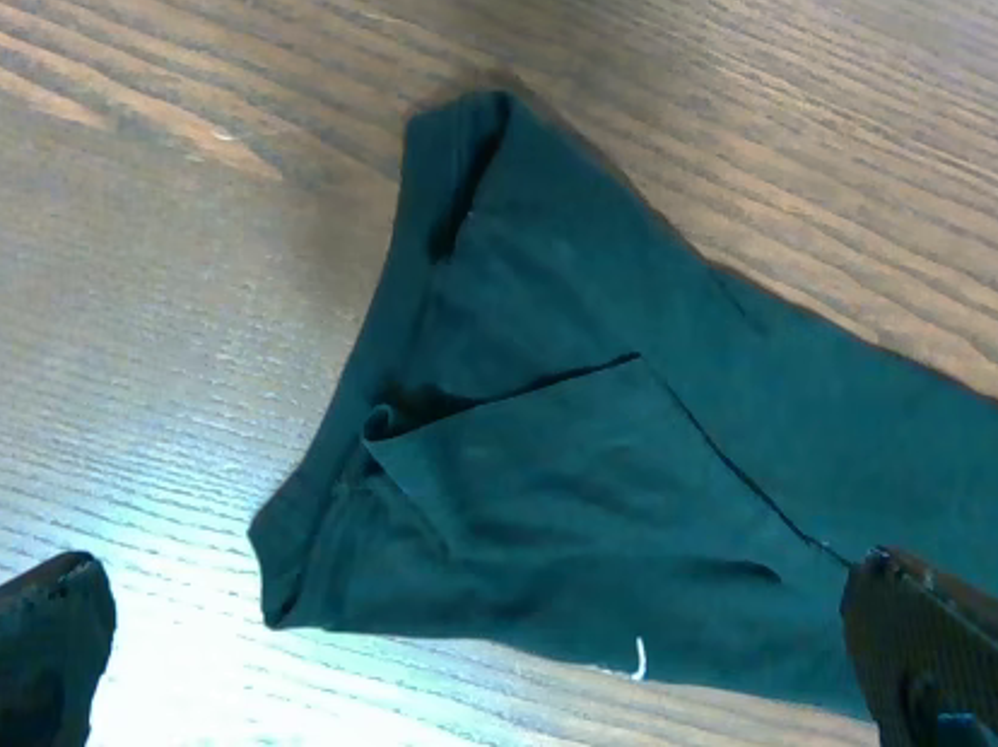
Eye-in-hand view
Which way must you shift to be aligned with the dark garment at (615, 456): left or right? right
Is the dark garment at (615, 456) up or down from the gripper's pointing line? down
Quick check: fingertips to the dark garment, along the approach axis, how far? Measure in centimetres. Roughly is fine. 17 cm
